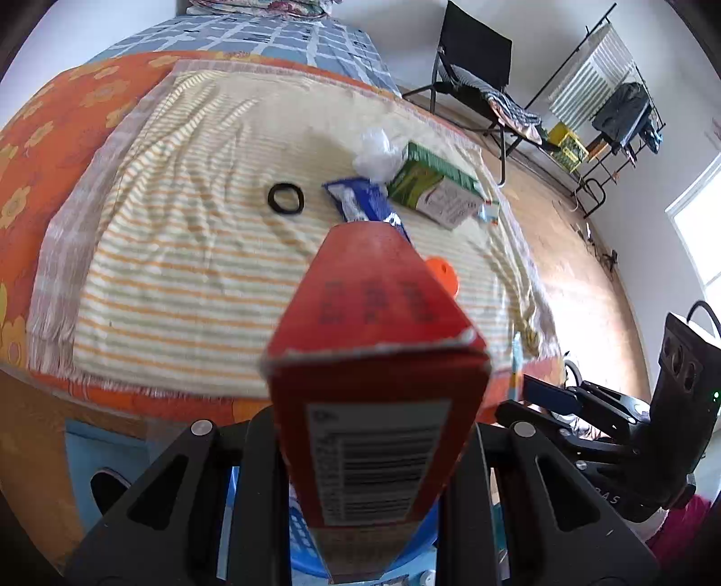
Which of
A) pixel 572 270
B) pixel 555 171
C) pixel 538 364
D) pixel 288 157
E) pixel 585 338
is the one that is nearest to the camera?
pixel 288 157

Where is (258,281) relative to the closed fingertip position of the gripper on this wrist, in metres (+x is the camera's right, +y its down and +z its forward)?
(-0.078, -0.037, 0.072)

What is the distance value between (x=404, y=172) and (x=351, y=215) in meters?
0.080

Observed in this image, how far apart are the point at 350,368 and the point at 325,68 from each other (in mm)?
754

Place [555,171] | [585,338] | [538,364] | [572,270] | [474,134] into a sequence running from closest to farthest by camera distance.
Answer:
[538,364]
[585,338]
[572,270]
[474,134]
[555,171]

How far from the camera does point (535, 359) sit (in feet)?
1.002

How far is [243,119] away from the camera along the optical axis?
0.276 meters

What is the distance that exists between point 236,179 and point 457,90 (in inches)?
42.17

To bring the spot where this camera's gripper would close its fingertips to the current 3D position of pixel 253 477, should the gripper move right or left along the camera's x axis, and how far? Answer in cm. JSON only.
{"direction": "left", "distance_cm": 2.5}

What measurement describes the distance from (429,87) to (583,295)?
4.675 ft

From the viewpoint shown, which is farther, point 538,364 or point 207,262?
point 538,364

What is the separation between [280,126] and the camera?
29.4 cm

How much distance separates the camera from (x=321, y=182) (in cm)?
27.7

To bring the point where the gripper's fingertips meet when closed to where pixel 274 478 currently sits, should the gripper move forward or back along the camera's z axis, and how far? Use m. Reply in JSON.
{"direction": "back", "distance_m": 0.079}

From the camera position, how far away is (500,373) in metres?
0.274

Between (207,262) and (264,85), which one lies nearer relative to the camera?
(207,262)

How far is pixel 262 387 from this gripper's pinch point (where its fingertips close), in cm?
8.6

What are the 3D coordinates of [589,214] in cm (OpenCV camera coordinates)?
(233.1, -72.0, 207.2)

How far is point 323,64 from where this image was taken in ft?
1.815

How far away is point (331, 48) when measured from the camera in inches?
26.63

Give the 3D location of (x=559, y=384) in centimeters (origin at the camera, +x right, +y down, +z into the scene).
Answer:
(30.9, 15.6, 33.4)

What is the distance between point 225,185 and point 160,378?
0.575 feet

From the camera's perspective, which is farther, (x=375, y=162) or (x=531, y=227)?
(x=531, y=227)

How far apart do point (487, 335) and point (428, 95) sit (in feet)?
6.420

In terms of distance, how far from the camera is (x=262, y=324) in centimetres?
19.1

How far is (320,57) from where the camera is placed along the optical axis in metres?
0.581

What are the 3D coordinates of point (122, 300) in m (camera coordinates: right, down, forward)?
(-0.175, 0.012, 0.147)
